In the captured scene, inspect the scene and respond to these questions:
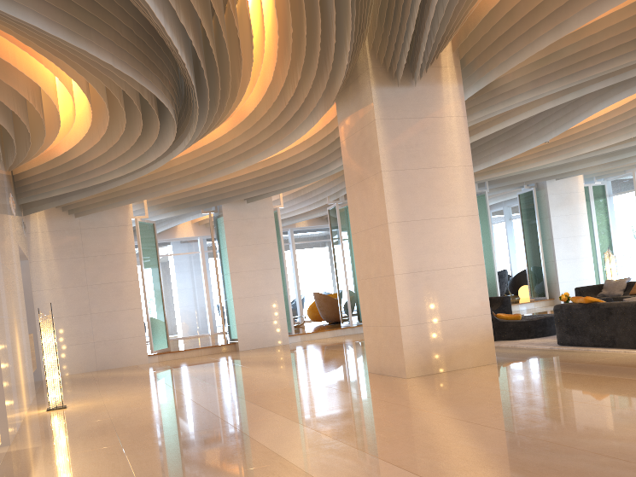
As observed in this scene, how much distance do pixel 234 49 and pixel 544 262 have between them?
14.0m

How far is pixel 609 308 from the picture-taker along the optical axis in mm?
9222

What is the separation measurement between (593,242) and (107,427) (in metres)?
17.5

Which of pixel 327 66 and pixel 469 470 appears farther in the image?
pixel 327 66

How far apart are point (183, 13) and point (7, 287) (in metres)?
4.74

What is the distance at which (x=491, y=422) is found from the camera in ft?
18.5

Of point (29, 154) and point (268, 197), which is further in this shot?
point (268, 197)

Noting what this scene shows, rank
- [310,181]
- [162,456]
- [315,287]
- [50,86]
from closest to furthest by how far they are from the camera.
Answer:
[162,456]
[50,86]
[310,181]
[315,287]

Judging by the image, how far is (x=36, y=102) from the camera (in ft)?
32.0

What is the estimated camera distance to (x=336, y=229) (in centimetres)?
1974

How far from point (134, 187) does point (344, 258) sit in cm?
593

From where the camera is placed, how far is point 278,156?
15223 mm

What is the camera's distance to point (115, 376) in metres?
14.8

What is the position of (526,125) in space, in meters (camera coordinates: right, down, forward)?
(3.91, -2.11, 14.23)

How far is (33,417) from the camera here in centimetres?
969

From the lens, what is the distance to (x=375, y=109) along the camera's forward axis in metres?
9.17

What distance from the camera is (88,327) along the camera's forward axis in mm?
17294

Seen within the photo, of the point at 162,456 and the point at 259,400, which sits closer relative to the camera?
the point at 162,456

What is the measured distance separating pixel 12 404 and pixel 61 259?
9375mm

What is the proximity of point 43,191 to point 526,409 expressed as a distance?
10.8m

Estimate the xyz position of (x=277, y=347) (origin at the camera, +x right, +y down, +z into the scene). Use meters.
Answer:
(-0.93, 2.55, 17.57)

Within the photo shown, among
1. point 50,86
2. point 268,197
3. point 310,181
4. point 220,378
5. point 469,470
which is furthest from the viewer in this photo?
point 268,197

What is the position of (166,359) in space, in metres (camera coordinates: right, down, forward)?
(-3.56, 2.85, 17.75)
